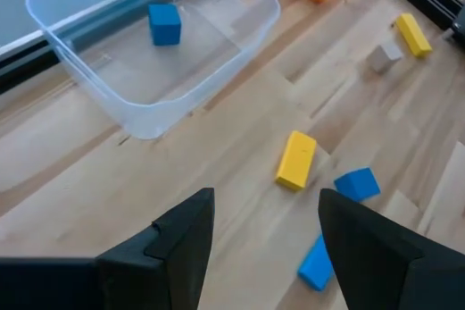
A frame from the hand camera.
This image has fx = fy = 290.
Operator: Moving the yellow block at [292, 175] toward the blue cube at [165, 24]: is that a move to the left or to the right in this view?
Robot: left
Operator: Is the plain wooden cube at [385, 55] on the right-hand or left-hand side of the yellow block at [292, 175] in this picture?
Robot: right
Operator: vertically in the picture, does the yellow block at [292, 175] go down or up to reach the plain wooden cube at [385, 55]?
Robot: up
